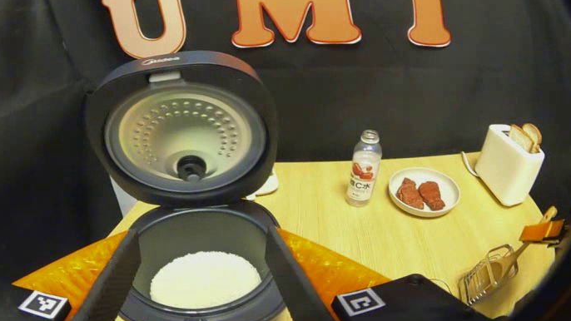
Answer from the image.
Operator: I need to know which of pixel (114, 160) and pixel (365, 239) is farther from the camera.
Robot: pixel (365, 239)
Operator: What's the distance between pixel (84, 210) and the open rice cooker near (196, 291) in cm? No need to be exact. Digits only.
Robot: 93
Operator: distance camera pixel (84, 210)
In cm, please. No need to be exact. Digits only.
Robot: 91
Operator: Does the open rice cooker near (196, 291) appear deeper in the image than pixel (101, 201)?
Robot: No.
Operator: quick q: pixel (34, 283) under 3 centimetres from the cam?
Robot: No.
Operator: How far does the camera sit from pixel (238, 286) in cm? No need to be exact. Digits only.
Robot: 37
